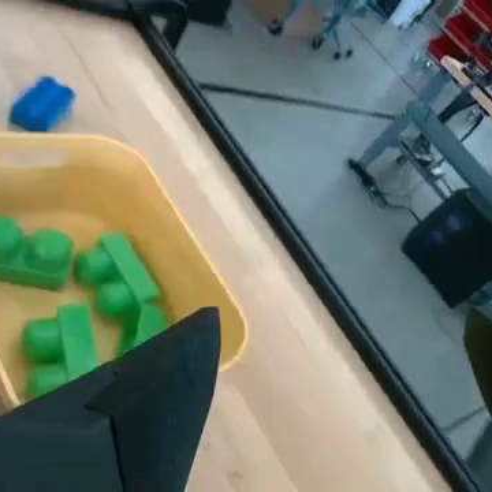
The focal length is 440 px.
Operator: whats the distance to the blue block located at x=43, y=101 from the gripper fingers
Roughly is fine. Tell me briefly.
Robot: From the fingertips, the distance to the blue block located at x=43, y=101 comes to 16 inches.
